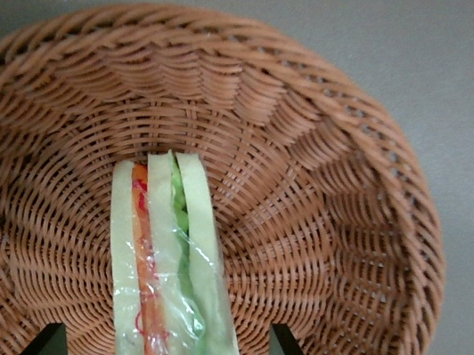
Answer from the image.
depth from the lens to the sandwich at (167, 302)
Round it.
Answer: 15 cm
